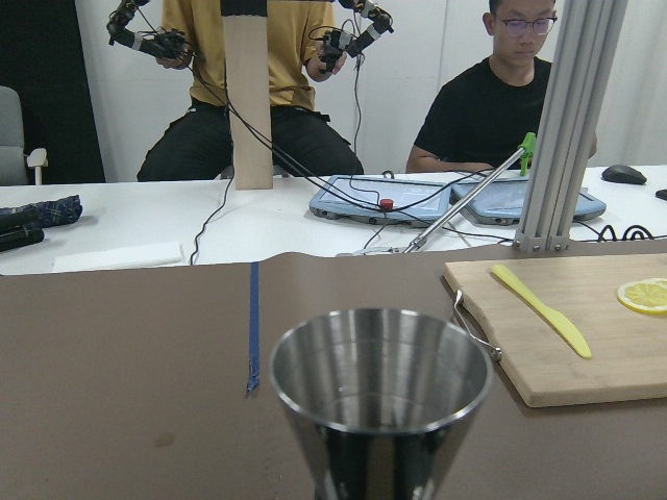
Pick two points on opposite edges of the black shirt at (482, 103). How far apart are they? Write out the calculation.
Actual span ≈ 28.0 cm
Opposite edges: (471, 162), (490, 69)
Apparent span = √((490 − 471)² + (162 − 69)²) = 95 px
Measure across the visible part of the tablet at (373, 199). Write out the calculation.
Actual span ≈ 29.6 cm
Opposite edges: (314, 194), (447, 207)
Apparent span = √((447 − 314)² + (207 − 194)²) = 134 px
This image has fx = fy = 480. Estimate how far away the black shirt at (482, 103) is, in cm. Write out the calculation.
Depth = focal length × actual span / apparent span = 480 × 28.0 / 95 = 141.5 cm
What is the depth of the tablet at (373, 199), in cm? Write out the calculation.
Depth = focal length × actual span / apparent span = 480 × 29.6 / 134 = 106.0 cm
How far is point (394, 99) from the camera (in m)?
2.488
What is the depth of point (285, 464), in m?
0.356
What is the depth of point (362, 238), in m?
0.960
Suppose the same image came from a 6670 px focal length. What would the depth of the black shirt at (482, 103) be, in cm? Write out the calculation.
Depth = focal length × actual span / apparent span = 6670 × 28.0 / 95 = 1965.9 cm
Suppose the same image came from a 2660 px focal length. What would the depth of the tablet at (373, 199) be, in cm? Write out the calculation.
Depth = focal length × actual span / apparent span = 2660 × 29.6 / 134 = 587.6 cm
